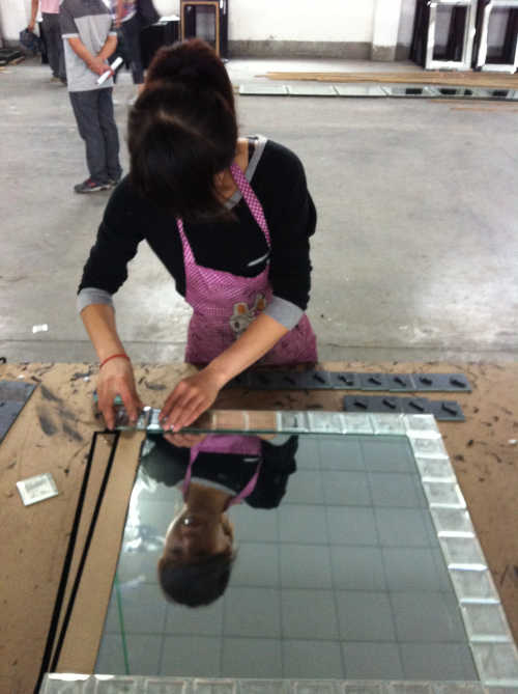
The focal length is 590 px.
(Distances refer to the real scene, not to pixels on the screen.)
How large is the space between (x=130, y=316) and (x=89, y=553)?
195 centimetres

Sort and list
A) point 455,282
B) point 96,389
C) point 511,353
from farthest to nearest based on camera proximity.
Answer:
point 455,282, point 511,353, point 96,389

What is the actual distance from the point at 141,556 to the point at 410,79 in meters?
7.27

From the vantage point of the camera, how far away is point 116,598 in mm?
827

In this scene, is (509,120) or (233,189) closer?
(233,189)

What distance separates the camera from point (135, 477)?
1.01 meters

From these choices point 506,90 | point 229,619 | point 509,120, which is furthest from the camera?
point 506,90

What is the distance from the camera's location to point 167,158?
33.9 inches

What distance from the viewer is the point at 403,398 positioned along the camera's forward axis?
4.08 feet

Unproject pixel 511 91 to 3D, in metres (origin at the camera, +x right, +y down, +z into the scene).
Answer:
(2.79, -2.82, 6.54)

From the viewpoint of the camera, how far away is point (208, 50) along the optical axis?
0.96m

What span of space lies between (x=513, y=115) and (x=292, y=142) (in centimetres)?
239

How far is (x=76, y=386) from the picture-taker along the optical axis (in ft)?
4.24

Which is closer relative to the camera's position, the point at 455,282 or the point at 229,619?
the point at 229,619

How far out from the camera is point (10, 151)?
182 inches

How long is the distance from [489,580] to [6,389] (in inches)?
39.4

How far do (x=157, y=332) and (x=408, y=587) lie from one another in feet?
6.41

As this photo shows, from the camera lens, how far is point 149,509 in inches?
37.8

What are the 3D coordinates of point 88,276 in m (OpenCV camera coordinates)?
(-0.37, -0.15, 1.27)

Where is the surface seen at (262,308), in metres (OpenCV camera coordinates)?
(0.01, -0.09, 1.44)

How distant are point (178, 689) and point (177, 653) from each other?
0.21 ft

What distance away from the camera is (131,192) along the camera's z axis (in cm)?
118

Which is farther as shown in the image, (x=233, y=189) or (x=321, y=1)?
(x=321, y=1)
